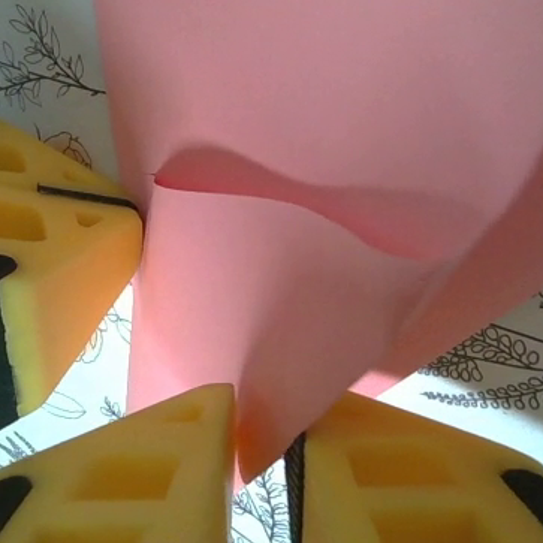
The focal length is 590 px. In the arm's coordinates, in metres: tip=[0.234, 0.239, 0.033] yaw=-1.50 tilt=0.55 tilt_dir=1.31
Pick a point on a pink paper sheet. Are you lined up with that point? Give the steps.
Pink paper sheet: pixel (368, 42)
Spot straight below the gripper: (263, 407)
Error right in the picture ≈ 0.009 m
Error up in the picture ≈ 0.057 m
Picture right, in the arm's axes = (cos(yaw), sin(yaw)) = (cos(-1.50), sin(-1.50)) = (0.071, -0.997)
Picture up, in the arm's axes = (-sin(yaw), cos(yaw)) = (0.997, 0.071)
Move = error right × picture right + error up × picture up = 0.009 × (0.071, -0.997) + 0.057 × (0.997, 0.071) = (0.057, -0.005) m
Goal = tip + move = (0.234, 0.239) + (0.057, -0.005) = (0.291, 0.234) m
Distance to move = √(0.057² + (-0.005)²) = 0.057 m
Lined up (within 0.02 m)? 0.057 ≥ 0.02, so no
